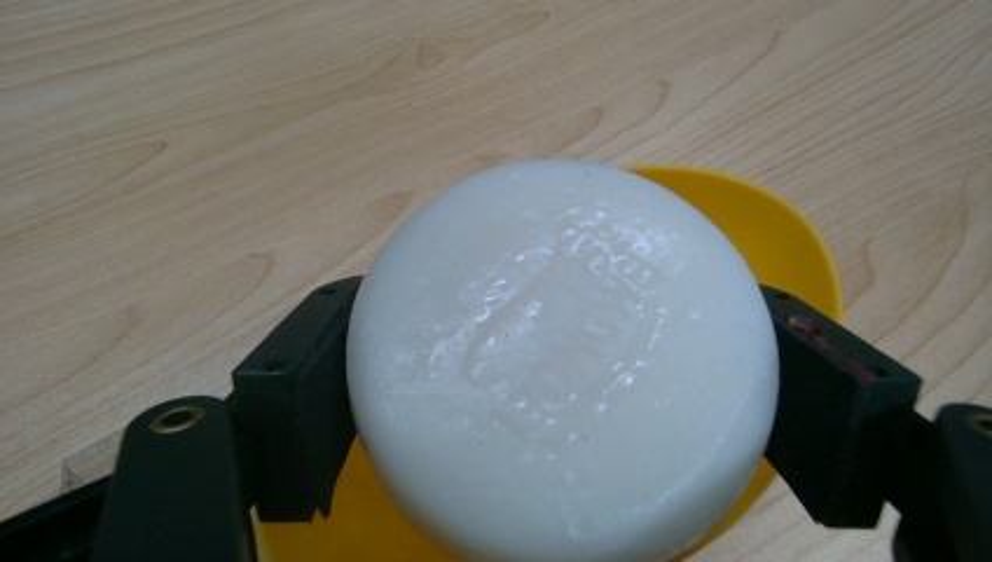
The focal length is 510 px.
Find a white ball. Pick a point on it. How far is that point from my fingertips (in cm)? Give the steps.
Where the fingertips would meet: pixel (539, 315), depth ≈ 11.4 cm
White ball: pixel (562, 357), depth ≈ 7.0 cm
Ahead = object depth - fingertip depth = 7.0 - 11.4 = -4.4 cm
Right of the fingertips ≈ 0.0 cm
Down from the fingertips ≈ 0.3 cm
Total distance = √(ahead² + right² + down²) = √((-4.4)² + 0.0² + 0.3²) = 4.4 cm
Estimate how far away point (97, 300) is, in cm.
15.7
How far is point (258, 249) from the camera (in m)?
0.17
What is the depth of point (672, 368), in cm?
6.9
